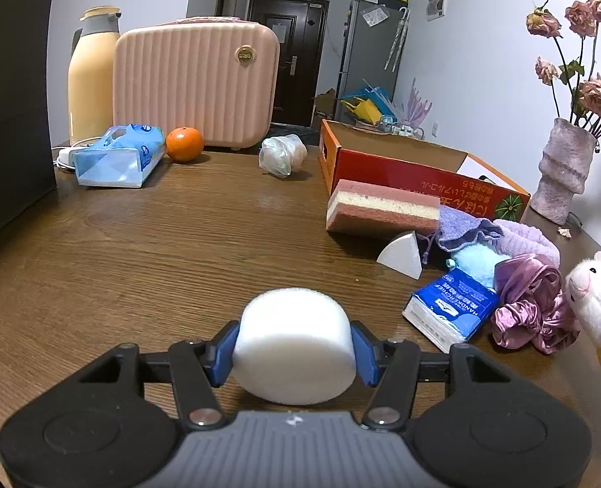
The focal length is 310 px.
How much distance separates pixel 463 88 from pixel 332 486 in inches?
73.32

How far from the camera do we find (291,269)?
10.17 inches

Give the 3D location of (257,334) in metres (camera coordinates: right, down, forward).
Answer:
(-0.017, 0.036, 0.119)

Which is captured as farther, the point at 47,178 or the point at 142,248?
the point at 47,178

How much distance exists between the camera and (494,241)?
267mm

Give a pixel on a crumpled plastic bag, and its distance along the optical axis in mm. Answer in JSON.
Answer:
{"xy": [281, 156], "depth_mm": 413}

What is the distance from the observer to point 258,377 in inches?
5.02

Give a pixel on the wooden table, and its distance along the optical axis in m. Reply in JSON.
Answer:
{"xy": [155, 266], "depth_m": 0.234}

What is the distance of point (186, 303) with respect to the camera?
0.206 meters

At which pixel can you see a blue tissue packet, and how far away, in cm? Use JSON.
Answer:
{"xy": [451, 307], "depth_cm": 20.0}

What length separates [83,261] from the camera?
0.730ft

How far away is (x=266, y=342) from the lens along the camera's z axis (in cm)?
11.8

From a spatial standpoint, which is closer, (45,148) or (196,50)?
(45,148)

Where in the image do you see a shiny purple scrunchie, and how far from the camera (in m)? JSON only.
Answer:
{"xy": [528, 303], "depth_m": 0.188}

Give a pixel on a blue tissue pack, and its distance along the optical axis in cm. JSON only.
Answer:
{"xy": [118, 156], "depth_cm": 32.7}

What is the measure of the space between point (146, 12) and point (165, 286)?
2963mm

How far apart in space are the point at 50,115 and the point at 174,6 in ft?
6.075

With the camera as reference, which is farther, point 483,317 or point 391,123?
point 391,123

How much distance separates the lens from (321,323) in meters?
0.123

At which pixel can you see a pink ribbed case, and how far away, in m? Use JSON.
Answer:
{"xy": [195, 84], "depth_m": 0.447}

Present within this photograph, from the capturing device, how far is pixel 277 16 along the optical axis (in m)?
3.661

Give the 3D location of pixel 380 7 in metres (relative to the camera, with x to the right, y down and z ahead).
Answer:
(0.784, -2.295, 2.221)

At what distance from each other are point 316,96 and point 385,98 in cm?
237.2
